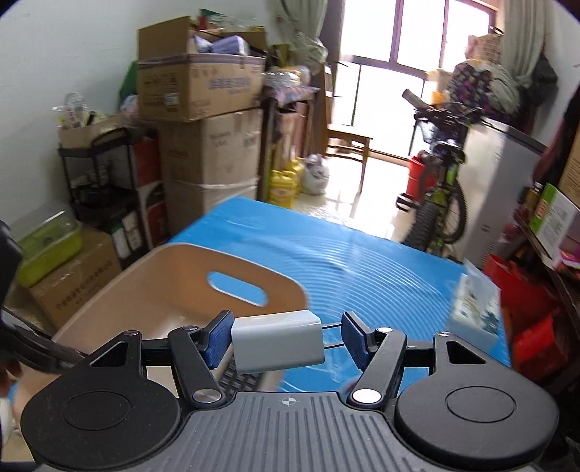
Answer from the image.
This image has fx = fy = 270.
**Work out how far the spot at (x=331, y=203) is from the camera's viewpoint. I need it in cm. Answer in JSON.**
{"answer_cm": 176.2}

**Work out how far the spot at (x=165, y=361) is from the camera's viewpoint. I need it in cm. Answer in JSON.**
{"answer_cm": 8.4}

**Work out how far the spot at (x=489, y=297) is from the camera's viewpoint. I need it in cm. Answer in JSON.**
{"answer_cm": 31.6}

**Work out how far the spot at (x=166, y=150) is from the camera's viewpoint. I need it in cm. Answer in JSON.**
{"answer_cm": 92.9}

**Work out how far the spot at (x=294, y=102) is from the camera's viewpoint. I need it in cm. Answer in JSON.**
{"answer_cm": 161.1}

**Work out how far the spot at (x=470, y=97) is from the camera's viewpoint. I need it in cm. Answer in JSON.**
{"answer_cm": 133.6}

